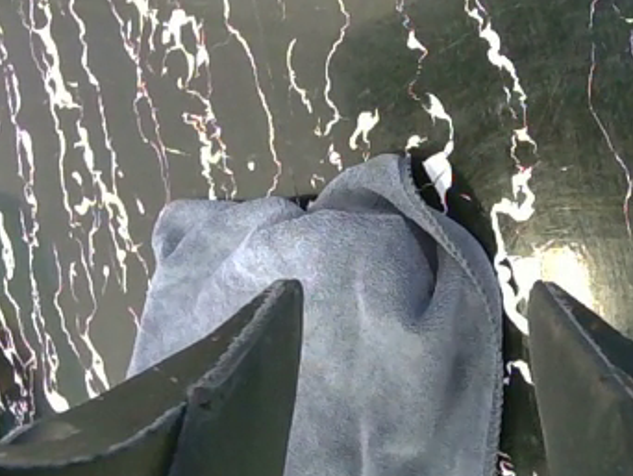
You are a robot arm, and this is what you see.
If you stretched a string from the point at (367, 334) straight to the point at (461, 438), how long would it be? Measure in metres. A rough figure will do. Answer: ~0.06 m
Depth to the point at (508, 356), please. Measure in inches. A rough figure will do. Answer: ~13 in
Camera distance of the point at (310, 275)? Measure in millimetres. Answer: ~337 mm
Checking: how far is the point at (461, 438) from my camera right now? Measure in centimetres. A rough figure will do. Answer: ~33 cm
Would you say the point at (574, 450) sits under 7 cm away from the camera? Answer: no
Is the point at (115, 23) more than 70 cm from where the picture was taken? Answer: no
